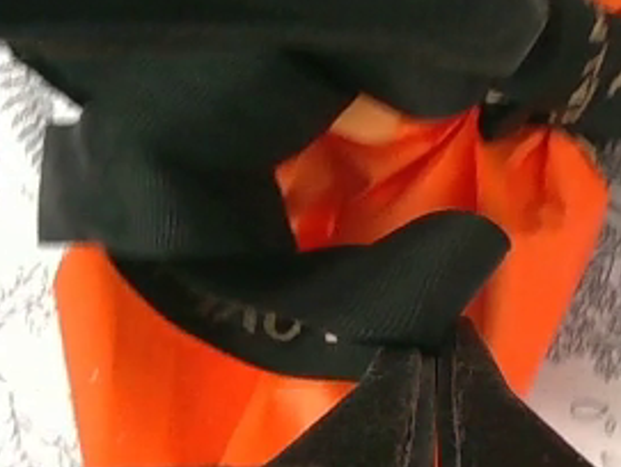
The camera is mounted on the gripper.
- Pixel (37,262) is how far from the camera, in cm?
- 26.9 centimeters
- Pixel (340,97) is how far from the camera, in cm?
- 16.2 centimeters
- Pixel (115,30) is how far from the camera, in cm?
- 10.9 centimeters
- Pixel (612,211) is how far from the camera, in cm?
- 21.5 centimeters
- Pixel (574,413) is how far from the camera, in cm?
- 21.4 centimeters
